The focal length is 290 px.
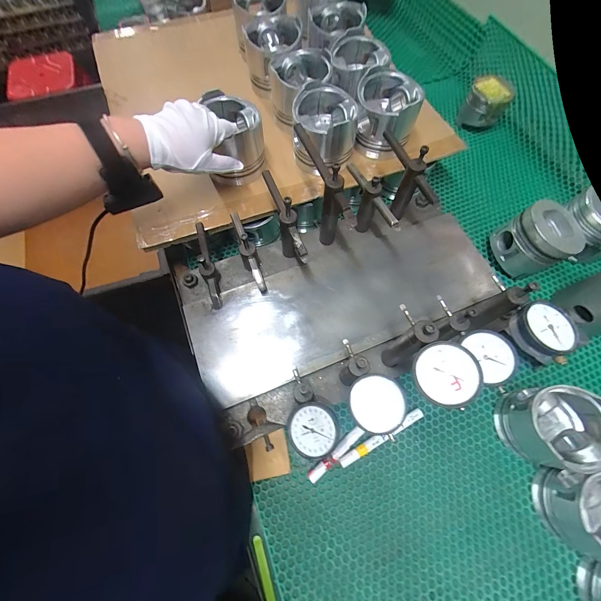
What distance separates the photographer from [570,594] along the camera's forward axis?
1.248ft

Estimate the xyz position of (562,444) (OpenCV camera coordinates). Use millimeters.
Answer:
(372, 204, 408)

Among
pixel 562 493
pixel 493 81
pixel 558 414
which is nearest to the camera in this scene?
pixel 562 493

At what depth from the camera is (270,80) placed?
568 millimetres

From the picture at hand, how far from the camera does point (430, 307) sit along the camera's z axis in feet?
1.291

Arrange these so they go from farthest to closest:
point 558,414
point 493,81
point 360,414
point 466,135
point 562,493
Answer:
point 466,135 → point 493,81 → point 558,414 → point 562,493 → point 360,414

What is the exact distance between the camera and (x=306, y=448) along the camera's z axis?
303mm

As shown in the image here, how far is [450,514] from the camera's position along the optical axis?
16.19 inches

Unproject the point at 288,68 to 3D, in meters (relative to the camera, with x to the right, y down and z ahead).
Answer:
(-0.023, -0.445, 0.550)

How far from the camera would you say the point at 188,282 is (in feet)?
1.376

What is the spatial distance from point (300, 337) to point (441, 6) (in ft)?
3.911

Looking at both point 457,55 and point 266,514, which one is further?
point 457,55

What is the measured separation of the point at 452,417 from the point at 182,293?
46.2 centimetres

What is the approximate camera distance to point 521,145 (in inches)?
26.66

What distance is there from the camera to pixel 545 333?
11.08 inches

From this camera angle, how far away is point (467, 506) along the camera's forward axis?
415mm

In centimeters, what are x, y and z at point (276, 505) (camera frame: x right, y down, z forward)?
(-3.5, 29.9, 41.8)

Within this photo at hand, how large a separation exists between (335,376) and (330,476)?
0.177m

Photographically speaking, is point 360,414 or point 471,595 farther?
point 471,595

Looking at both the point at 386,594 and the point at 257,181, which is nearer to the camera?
the point at 386,594

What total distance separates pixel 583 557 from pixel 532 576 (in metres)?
0.077

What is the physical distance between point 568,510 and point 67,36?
106.92 inches

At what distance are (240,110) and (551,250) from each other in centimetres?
57.8
